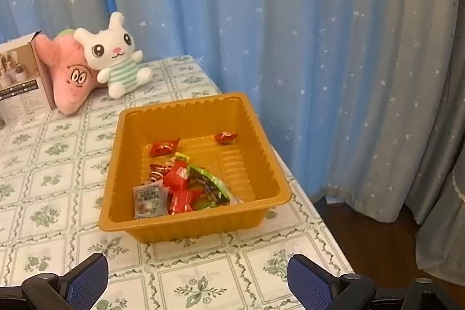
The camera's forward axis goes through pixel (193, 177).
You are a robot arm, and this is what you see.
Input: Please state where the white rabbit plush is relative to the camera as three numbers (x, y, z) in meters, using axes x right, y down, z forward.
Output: (-0.191, -0.281, 0.662)
